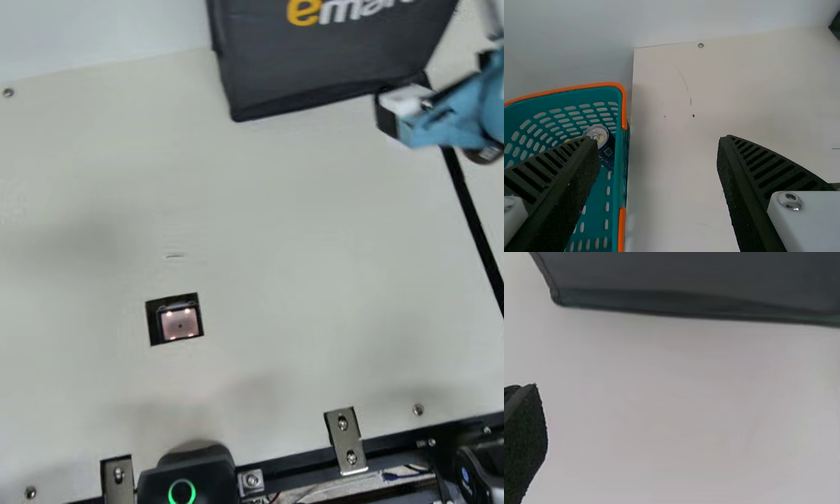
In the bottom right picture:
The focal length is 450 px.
The z-distance from the camera to point (583, 386) is 0.424m.
The extra depth of point (619, 390) over point (797, 255) is 0.100m.
From the lens, point (659, 385) is about 0.417m away.
The straight-line distance between point (797, 255) and point (583, 386) is 0.222m.
The segment joining point (619, 390) and point (659, 385) has a length of 0.037m.
